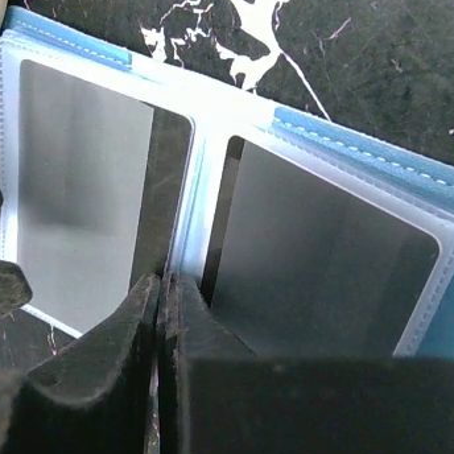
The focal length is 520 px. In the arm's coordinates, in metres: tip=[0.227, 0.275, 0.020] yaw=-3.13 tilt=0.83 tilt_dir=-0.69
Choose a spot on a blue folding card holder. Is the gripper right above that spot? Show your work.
Blue folding card holder: pixel (132, 155)
Spot straight below the gripper: (162, 281)
Offset right in the picture: about -0.011 m
Offset up in the picture: about 0.035 m
Picture right, in the arm's axes = (cos(yaw), sin(yaw)) = (cos(-3.13), sin(-3.13)) = (-1.000, -0.012)
Picture up, in the arm's axes = (-sin(yaw), cos(yaw)) = (0.012, -1.000)
Move = offset right * picture right + offset up * picture up = -0.011 * (-1.000, -0.012) + 0.035 * (0.012, -1.000) = (0.011, -0.035) m
Target = tip + move = (0.227, 0.275) + (0.011, -0.035) = (0.238, 0.240) m
Distance to move = sqrt(0.011^2 + (-0.035)^2) = 0.037 m
Lined up (within 0.02 m)? 0.037 >= 0.02, so no
